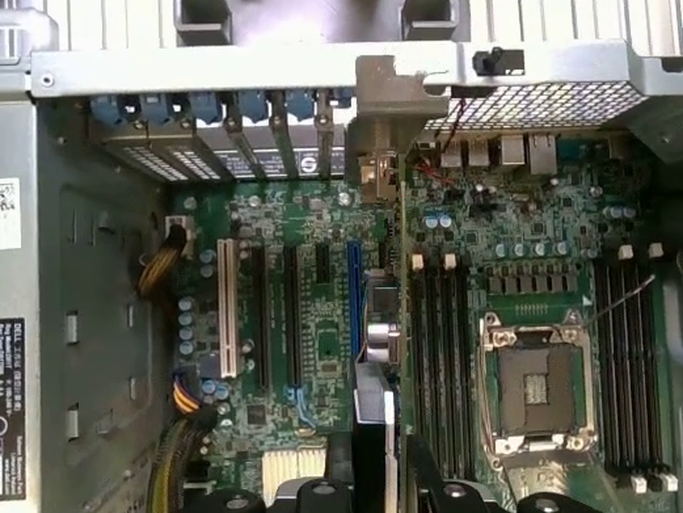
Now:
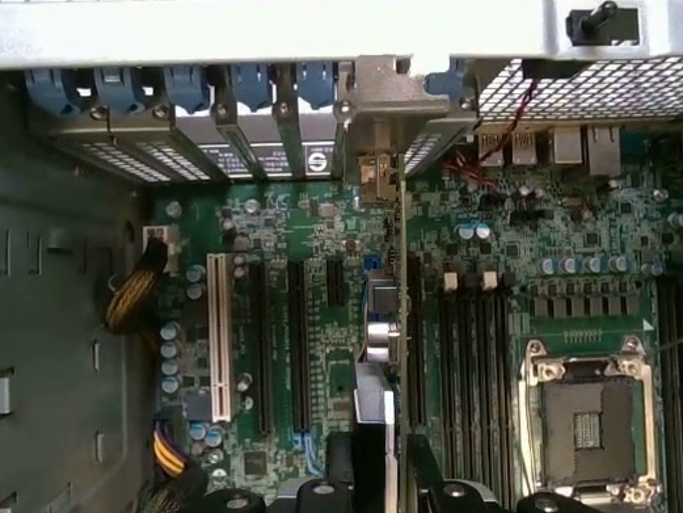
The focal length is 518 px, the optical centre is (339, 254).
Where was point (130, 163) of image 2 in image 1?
[158, 164]
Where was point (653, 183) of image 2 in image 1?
[590, 181]
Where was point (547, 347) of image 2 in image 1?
[501, 318]
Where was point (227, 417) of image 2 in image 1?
[233, 374]
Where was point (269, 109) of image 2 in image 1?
[266, 121]
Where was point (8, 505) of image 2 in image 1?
[74, 409]
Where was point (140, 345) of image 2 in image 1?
[162, 315]
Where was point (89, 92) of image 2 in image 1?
[134, 109]
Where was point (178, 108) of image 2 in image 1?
[199, 120]
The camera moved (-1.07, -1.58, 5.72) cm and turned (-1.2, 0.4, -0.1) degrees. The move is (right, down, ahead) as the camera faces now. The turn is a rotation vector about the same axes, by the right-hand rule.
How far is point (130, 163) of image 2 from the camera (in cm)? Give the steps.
Match in image 1: (158, 164)
Lens distortion: small
With the camera's turn undone = (158, 164) rotated by (1.2, -0.4, 0.1) degrees = (153, 152)
Shift in x = 153 - 130 = 23 px
Pixels from centre = 153 - 339 = -186 px
Depth = (focal length * move right - pixels from centre * move ahead) / shift = (518 * (-1.07) - (-186) * 5.72) / 23 = (-554.26 - (-1063.92)) / 23 = 509.66 / 23 = 22.2 cm
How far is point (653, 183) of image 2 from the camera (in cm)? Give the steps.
Match in image 1: (590, 181)
Lens distortion: small
With the camera's turn undone = (590, 181) rotated by (1.2, -0.4, 0.1) degrees = (586, 171)
Shift in x = 586 - 653 = -67 px
Pixels from centre = 586 - 339 = 247 px
Depth = (focal length * move right - pixels from centre * move ahead) / shift = (518 * (-1.07) - 247 * 5.72) / (-67) = (-554.26 - 1412.84) / (-67) = -1967.1 / (-67) = 29.4 cm
